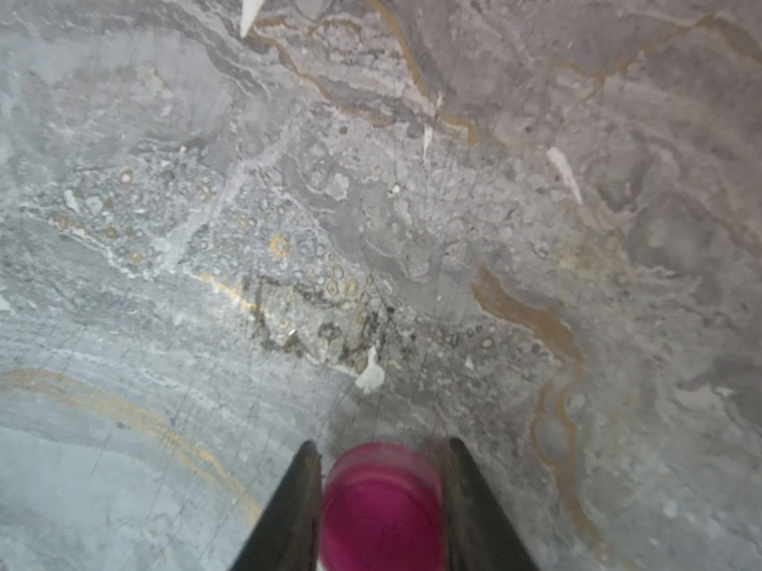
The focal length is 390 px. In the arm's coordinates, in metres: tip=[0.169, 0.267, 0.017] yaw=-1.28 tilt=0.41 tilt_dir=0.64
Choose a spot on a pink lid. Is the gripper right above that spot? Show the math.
Pink lid: pixel (382, 514)
Going straight down, the gripper lands at: (388, 463)
Error right in the image ≈ 0.000 m
Error up in the image ≈ -0.005 m
Image right, in the arm's axes = (cos(yaw), sin(yaw)) = (cos(-1.28), sin(-1.28)) = (0.287, -0.958)
Image up, in the arm's axes = (-sin(yaw), cos(yaw)) = (0.958, 0.287)
Move = error right × image right + error up × image up = 0.000 × (0.287, -0.958) + (-0.005) × (0.958, 0.287) = (-0.005, -0.001) m
Goal = tip + move = (0.169, 0.267) + (-0.005, -0.001) = (0.164, 0.266) m
Distance to move = √((-0.005)² + (-0.001)²) = 0.005 m
Lined up (within 0.02 m)? 0.005 < 0.02, so yes
